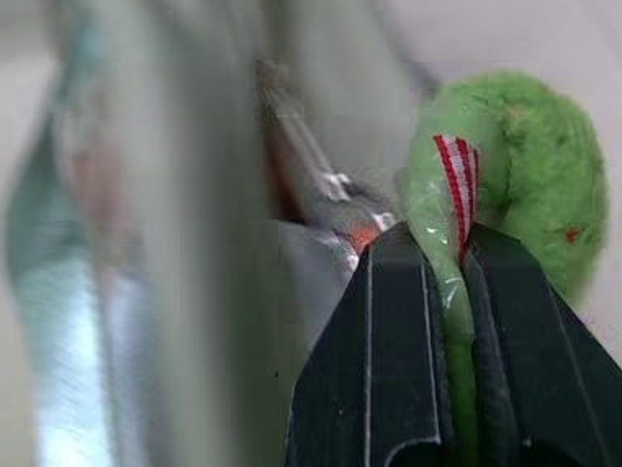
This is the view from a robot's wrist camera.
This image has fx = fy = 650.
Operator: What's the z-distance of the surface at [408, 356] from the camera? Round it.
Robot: ~6 centimeters.
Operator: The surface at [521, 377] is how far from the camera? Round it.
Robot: ~6 centimeters.
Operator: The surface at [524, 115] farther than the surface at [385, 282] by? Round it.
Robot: ~3 centimeters.
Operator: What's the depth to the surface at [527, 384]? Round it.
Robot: ~6 centimeters.
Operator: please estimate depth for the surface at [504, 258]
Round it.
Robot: ~8 centimeters.
